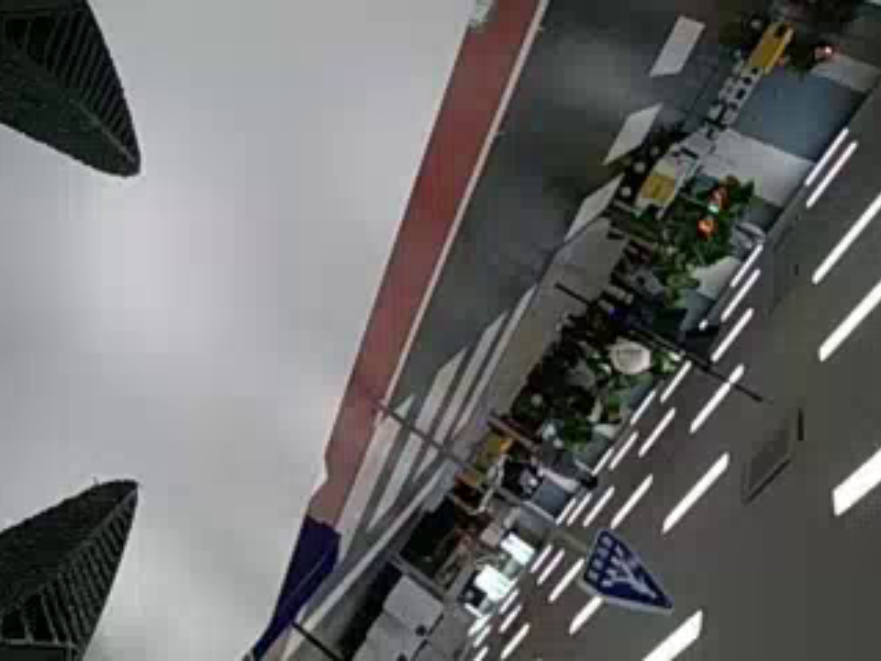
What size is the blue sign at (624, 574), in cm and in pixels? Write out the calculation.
Physical size ≈ 46.4 cm
Edge pixels: (589, 557), (670, 598)
Size in pixels = √((670 − 589)² + (598 − 557)²) = 91 px
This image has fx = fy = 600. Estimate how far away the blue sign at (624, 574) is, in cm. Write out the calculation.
Distance from the camera = focal length × physical size / size in pixels = 600 × 46.4 / 91 = 305.9 cm
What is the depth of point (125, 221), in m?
0.278
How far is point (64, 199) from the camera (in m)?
0.245
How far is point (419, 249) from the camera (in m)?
3.290
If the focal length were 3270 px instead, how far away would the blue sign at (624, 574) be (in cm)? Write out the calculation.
Distance from the camera = focal length × physical size / size in pixels = 3270 × 46.4 / 91 = 1667.3 cm
